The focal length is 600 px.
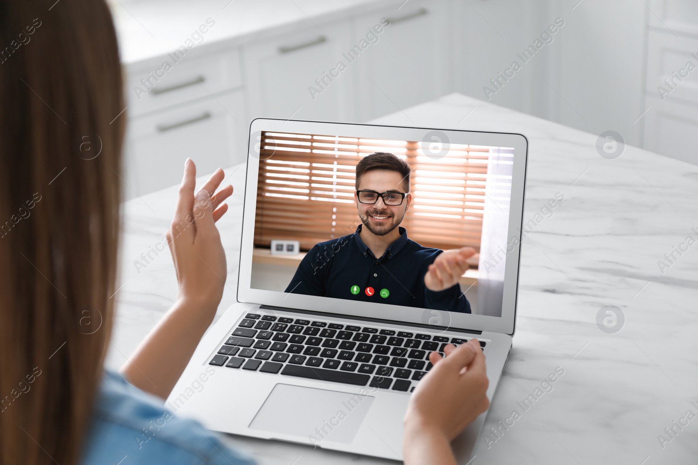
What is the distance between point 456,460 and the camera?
25.6 inches

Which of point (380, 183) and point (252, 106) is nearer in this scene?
point (380, 183)

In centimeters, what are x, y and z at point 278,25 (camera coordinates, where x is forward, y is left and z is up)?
(261, 31, 89)

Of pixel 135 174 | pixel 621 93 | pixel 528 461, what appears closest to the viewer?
pixel 528 461

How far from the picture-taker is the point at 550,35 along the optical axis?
3.32 metres

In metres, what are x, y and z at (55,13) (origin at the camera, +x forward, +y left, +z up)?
(0.38, 0.19, 0.14)

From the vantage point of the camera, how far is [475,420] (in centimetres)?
70

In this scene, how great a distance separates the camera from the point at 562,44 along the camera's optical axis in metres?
3.35

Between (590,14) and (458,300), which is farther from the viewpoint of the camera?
(590,14)

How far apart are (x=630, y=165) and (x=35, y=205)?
52.8 inches

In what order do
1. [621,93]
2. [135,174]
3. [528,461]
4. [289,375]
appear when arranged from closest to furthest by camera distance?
[528,461] < [289,375] < [135,174] < [621,93]

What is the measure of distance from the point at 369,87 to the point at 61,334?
278 centimetres

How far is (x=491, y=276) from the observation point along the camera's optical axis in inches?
33.9

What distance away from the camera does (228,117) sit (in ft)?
9.09

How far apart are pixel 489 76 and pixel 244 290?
2.69 metres

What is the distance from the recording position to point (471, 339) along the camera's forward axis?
727 millimetres

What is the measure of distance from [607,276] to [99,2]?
3.00 ft

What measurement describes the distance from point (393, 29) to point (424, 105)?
1372 mm

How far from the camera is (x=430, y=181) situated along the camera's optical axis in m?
0.90

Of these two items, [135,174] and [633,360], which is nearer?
[633,360]

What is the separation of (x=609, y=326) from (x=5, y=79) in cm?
85

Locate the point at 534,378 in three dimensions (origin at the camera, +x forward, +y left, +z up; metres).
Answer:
(0.81, -0.25, -0.20)

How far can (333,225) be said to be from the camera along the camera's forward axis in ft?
3.02
